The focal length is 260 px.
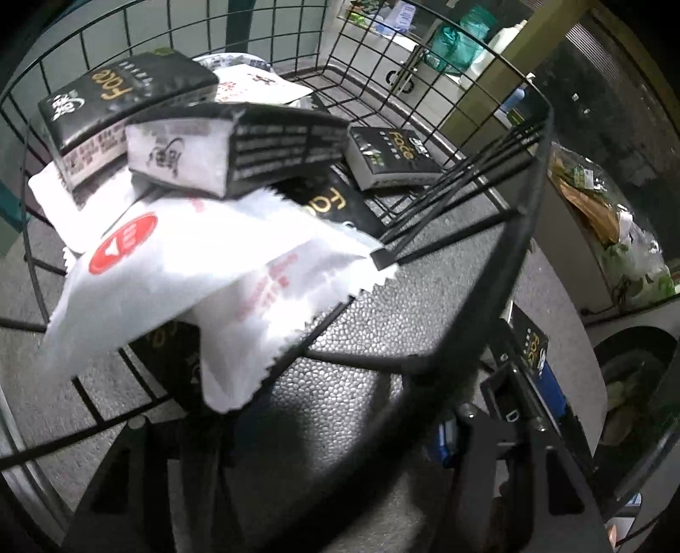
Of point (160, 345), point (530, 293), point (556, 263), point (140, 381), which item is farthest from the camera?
point (556, 263)

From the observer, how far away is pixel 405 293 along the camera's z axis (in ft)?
0.50

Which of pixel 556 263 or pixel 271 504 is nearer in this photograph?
pixel 271 504

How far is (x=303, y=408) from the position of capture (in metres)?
0.12

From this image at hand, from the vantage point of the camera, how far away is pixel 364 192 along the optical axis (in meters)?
0.16

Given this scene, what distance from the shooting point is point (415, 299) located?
152 mm

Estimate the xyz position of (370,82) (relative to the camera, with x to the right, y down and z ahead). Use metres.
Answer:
(0.034, -0.215, 0.210)

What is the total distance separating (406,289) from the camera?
15.2 centimetres

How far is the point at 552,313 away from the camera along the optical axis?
19.3 cm

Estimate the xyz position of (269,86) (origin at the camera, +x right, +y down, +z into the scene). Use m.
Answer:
(-0.035, -0.102, 0.099)

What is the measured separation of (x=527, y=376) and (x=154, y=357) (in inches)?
6.42

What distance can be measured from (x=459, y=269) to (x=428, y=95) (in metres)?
0.67

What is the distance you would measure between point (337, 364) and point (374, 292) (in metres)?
0.04

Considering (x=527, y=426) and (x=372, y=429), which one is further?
(x=372, y=429)

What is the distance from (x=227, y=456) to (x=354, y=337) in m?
0.09

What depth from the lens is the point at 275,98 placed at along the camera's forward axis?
0.10m

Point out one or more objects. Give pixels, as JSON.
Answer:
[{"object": "white sachet", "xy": [204, 272]}]

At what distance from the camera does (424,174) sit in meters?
0.15
